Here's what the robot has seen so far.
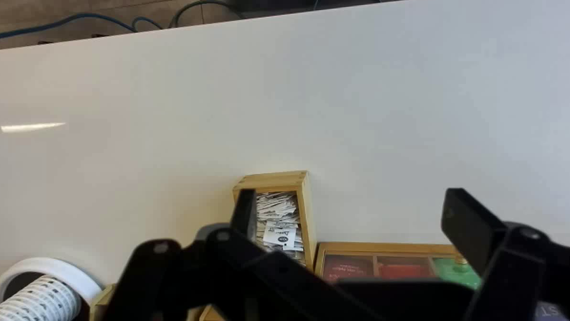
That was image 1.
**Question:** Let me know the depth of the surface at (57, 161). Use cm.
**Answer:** approximately 55.4 centimetres

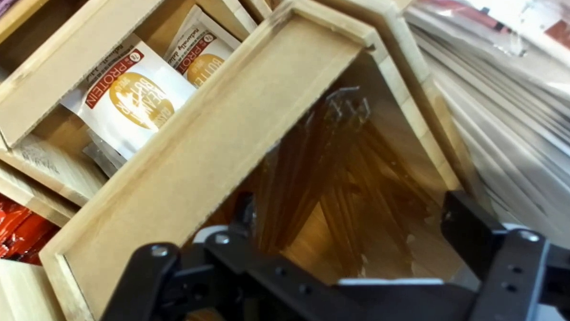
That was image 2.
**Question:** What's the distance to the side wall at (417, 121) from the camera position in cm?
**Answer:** approximately 16.7 centimetres

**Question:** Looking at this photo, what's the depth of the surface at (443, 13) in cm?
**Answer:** approximately 15.4 centimetres

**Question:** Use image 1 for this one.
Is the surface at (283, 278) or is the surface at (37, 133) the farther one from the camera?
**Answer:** the surface at (37, 133)

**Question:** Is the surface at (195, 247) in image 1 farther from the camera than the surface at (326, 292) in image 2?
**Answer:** yep

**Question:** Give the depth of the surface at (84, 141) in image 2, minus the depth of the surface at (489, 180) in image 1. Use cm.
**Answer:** -16.7 centimetres

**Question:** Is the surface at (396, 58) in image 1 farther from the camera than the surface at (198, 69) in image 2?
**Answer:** yep

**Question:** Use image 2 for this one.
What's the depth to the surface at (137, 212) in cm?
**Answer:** approximately 14.5 centimetres

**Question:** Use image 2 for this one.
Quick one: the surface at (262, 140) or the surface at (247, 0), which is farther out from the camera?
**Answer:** the surface at (247, 0)

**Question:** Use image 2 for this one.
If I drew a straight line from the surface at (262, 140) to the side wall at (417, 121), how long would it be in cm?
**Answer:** approximately 7.7 centimetres

